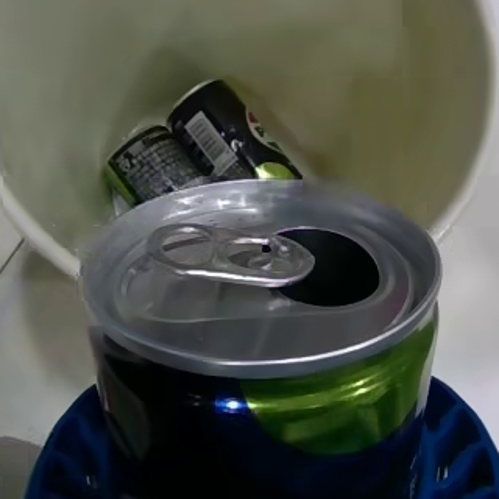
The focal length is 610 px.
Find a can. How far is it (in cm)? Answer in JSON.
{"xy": [214, 125], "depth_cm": 40.6}
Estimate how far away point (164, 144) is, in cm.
41.3
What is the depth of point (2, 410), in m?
0.397
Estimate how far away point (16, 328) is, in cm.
41.1
